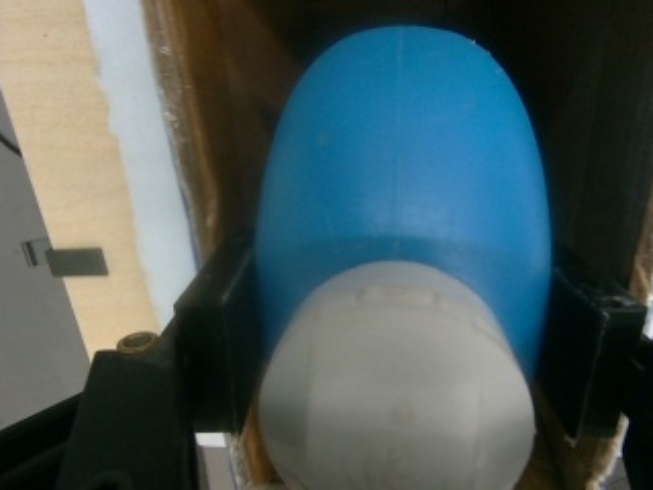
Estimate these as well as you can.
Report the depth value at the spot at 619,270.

0.077 meters

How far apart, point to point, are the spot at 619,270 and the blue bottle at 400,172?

0.044 meters

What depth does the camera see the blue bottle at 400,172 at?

0.074 meters

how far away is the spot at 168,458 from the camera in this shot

0.051 meters

